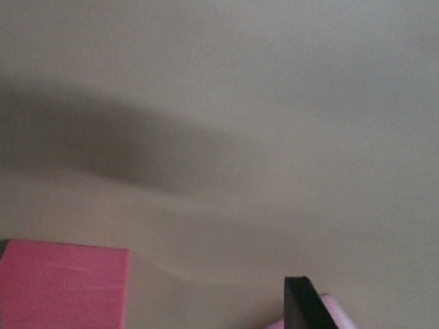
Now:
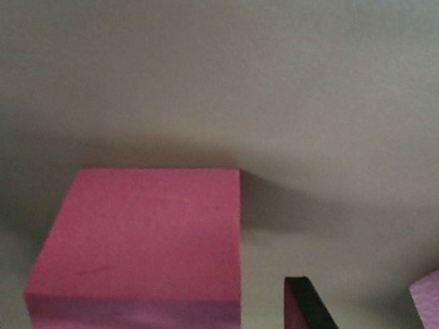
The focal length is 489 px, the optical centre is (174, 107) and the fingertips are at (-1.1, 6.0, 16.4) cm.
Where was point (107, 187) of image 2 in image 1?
[30, 257]
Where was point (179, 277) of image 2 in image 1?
out of view
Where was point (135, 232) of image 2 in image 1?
[50, 293]
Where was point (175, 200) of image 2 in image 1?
[80, 270]
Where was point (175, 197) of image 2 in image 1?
[80, 268]
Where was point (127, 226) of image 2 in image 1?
[45, 288]
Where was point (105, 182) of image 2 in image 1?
[28, 253]
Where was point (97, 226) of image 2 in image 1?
[22, 286]
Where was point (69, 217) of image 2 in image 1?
[2, 278]
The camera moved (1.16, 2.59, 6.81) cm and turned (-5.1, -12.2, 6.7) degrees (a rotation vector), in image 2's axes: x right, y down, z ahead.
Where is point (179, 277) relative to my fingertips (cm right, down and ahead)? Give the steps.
In image 1: out of view, so can't triangulate
Depth ≈ 12.9 cm
Right of the camera = (x − centre x) × depth / focal length = (179 − 174) × 12.9 / 489 = 0.1 cm
Down from the camera = (y − centre y) × depth / focal length = (277 − 107) × 12.9 / 489 = 4.5 cm
Offset = (right, down, depth) − fingertips = (0.1, 4.5, 12.9) − (-1.1, 6.0, 16.4) = (1.2, -1.5, -3.5) cm
Between the fingers? no
